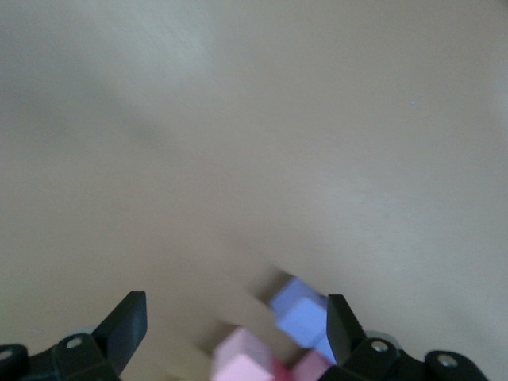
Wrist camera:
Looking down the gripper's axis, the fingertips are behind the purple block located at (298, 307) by 24.1 cm.
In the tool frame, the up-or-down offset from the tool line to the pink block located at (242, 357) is 18.8 cm down.
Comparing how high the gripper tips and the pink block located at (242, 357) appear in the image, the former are higher.
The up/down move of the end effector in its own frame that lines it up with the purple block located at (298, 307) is 11.3 cm down.
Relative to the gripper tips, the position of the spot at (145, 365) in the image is lower.
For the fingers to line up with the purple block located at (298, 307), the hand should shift 6.7 cm right.
